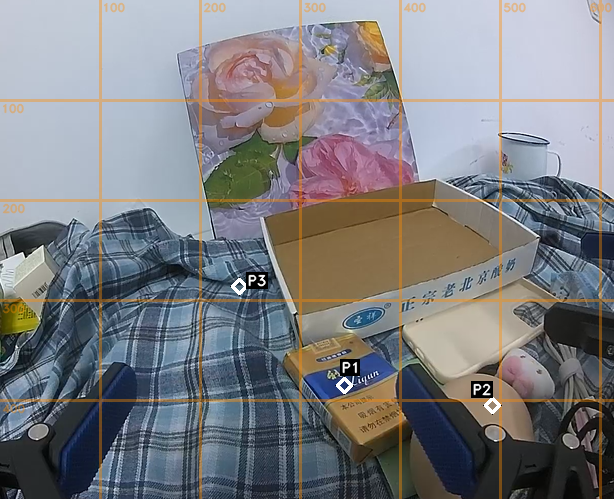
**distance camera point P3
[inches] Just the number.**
13

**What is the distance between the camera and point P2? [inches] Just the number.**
5

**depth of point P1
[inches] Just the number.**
6

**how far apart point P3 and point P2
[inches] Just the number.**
10

